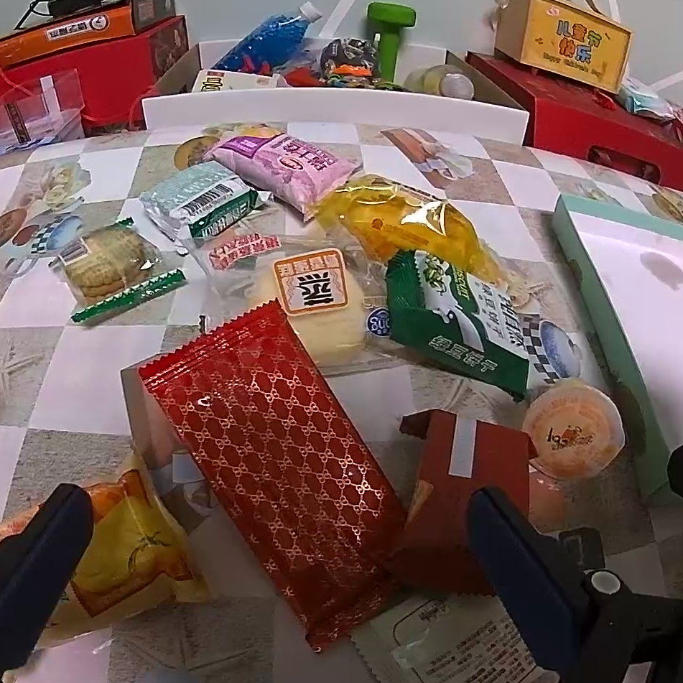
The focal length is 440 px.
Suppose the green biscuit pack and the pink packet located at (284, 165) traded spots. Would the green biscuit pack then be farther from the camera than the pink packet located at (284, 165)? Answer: yes
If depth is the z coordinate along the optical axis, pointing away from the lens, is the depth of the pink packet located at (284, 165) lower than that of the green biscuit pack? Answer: no
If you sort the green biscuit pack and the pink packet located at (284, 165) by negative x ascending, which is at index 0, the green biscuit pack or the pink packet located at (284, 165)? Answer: the green biscuit pack
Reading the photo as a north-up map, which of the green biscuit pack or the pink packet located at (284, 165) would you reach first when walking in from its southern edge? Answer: the green biscuit pack
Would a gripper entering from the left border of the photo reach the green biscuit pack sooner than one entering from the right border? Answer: no
